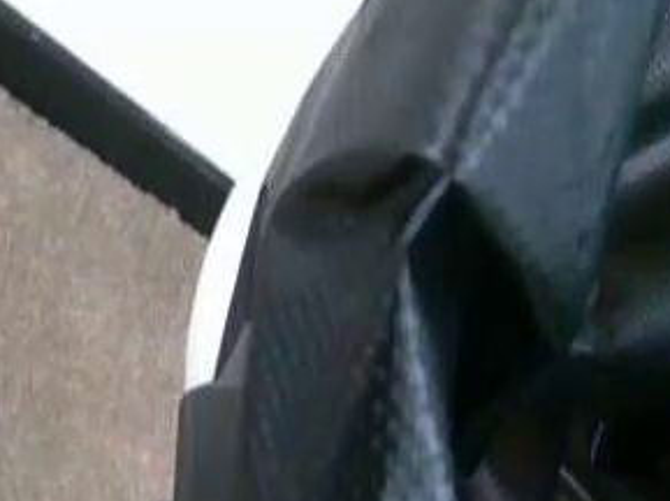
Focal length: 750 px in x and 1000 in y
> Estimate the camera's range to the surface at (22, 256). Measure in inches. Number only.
19.5
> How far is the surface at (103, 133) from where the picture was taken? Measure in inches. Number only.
21.8
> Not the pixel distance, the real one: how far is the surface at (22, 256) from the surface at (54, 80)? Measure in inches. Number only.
3.9
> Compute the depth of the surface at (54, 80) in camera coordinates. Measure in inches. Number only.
20.5
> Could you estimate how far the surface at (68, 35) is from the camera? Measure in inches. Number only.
19.8
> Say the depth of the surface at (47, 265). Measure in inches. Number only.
20.0
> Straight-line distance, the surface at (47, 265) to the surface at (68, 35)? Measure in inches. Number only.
4.7
